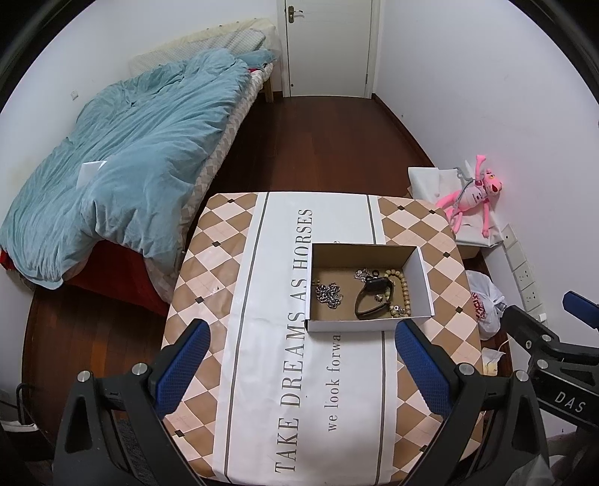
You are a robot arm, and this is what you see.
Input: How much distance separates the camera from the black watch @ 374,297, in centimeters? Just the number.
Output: 36.6
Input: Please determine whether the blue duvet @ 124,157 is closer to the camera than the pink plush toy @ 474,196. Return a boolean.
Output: true
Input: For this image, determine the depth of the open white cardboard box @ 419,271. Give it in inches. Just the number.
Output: 12.8
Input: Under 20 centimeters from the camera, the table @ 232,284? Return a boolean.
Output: false
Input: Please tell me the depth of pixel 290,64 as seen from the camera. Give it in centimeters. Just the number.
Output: 165.7
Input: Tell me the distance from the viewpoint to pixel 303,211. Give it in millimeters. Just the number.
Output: 476
